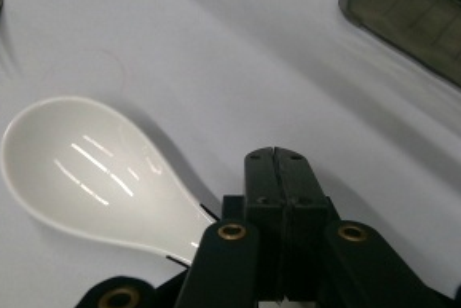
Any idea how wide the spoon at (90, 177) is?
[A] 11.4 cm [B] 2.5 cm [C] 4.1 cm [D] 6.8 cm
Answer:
C
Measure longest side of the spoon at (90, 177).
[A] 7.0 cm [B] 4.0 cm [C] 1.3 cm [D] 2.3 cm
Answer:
A
